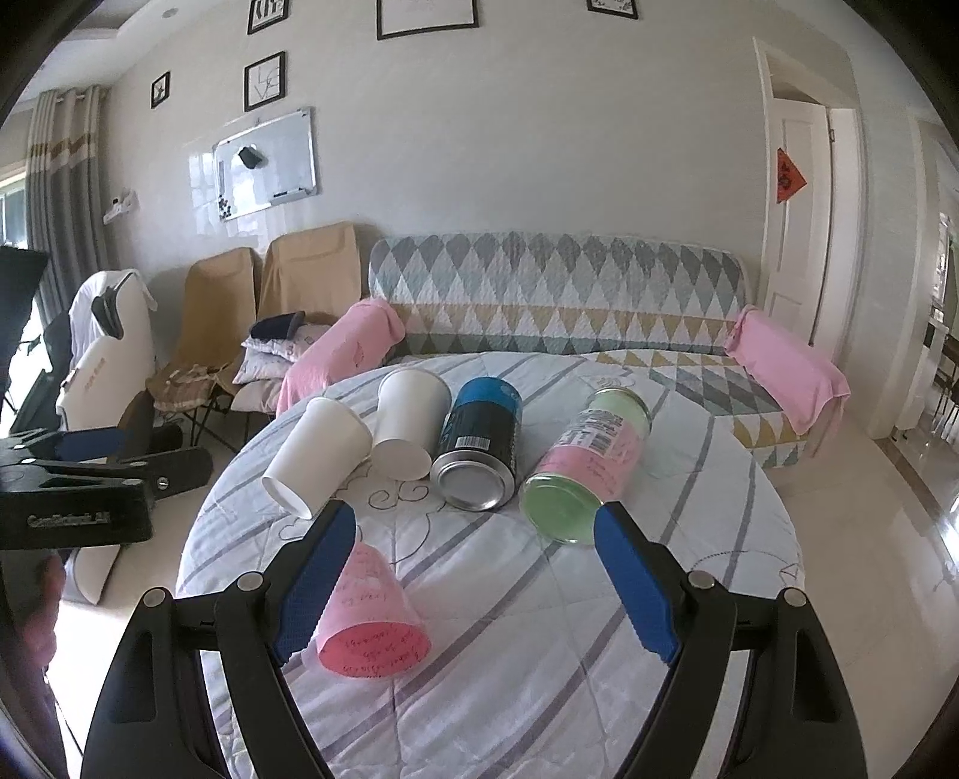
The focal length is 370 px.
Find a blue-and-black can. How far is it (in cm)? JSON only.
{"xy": [474, 466], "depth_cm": 26.0}
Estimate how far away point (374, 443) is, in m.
0.30
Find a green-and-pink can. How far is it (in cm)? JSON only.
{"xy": [584, 471], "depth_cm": 22.9}
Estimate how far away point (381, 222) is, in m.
1.39
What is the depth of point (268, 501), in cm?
29.4
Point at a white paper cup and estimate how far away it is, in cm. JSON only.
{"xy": [331, 439], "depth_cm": 28.6}
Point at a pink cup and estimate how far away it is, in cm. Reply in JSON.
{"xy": [371, 634], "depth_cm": 15.2}
